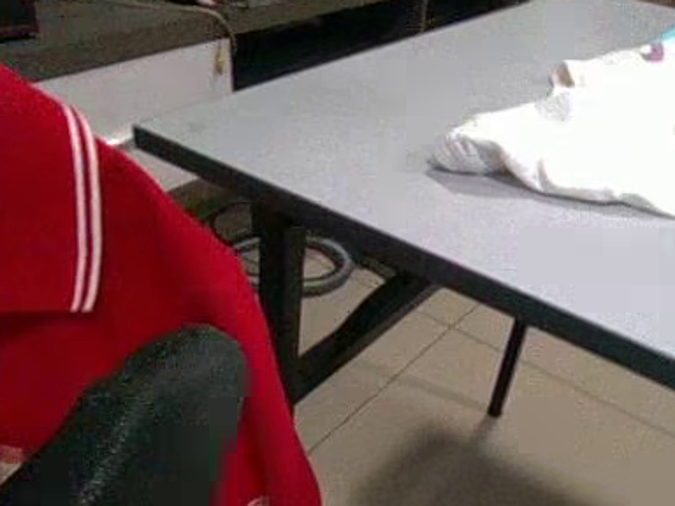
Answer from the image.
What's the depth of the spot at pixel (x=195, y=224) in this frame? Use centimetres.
29.8 centimeters
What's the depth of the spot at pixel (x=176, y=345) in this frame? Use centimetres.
8.9 centimeters
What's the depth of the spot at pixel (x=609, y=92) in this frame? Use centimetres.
48.5 centimeters
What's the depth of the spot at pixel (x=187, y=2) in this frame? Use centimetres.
107.2 centimeters
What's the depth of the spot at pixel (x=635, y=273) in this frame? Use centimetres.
35.0 centimeters
